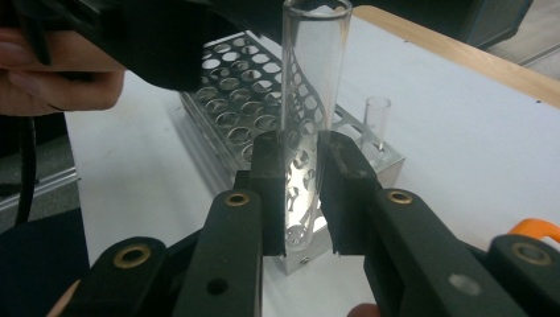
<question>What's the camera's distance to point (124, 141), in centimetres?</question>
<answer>33.5 centimetres</answer>
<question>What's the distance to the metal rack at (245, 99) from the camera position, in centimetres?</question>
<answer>25.3 centimetres</answer>
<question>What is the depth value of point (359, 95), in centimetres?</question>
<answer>36.7 centimetres</answer>
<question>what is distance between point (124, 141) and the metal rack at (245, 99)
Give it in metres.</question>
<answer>0.175 metres</answer>
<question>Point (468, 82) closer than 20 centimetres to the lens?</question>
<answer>No</answer>
